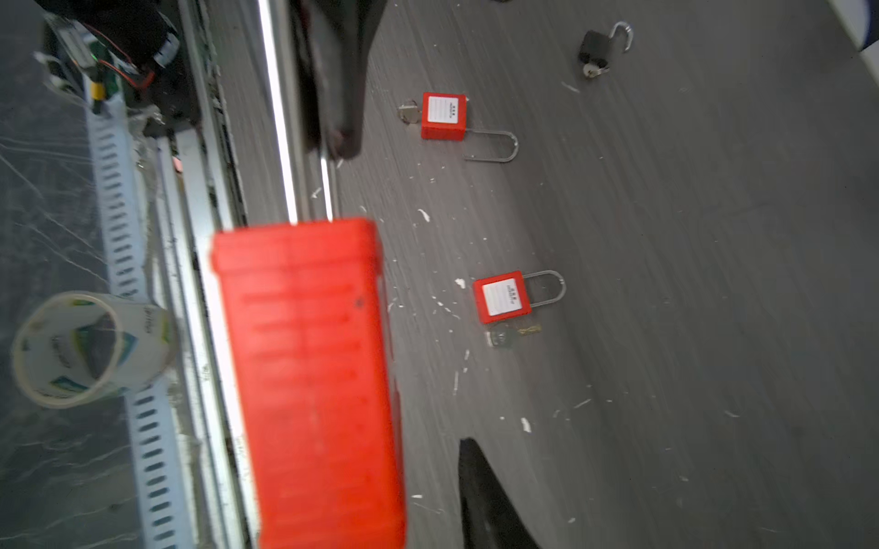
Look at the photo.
- What's the range from the camera to the padlock at pixel (501, 296) (centimeters)? Answer in JSON.
- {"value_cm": 28.5}
- Is the padlock at pixel (501, 296) sitting left or right of the fingertips? Answer in JSON.
- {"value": "right"}
